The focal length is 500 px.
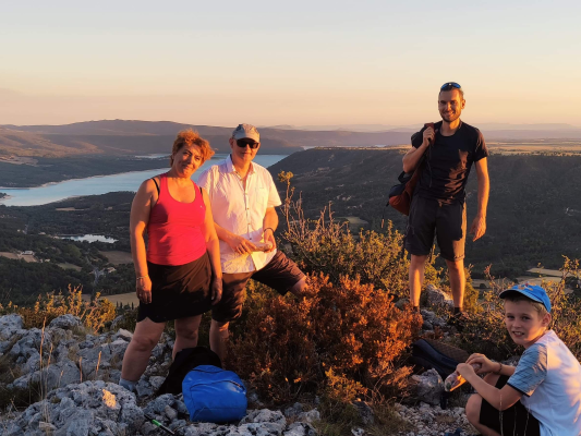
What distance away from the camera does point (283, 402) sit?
122 inches

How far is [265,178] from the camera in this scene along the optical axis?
136 inches

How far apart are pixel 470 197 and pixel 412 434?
45.7 meters

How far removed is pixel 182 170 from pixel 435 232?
6.83 feet

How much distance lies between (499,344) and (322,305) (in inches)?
57.5

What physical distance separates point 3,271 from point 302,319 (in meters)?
40.6

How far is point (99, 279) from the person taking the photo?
35.7m

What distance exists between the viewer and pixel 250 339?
3251mm

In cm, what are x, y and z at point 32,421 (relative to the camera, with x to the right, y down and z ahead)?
(-128, 101, 248)

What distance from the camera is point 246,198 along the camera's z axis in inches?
130

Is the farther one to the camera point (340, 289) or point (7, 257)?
point (7, 257)

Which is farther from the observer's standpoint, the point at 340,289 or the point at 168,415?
the point at 340,289

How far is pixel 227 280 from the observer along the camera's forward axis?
334cm

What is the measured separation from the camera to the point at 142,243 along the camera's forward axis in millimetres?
2902

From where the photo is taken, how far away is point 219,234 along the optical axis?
10.7ft

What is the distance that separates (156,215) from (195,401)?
108cm

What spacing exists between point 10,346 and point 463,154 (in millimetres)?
4343

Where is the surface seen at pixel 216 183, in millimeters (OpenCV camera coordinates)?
(-479, -222, 3236)

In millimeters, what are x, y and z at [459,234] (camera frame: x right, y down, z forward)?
(1281, 128, 3808)

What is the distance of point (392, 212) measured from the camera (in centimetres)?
4749

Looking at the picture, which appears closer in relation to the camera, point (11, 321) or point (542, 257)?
point (11, 321)

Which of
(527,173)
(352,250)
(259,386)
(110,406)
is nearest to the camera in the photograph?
(110,406)

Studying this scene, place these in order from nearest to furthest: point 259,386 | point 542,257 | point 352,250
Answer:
1. point 259,386
2. point 352,250
3. point 542,257
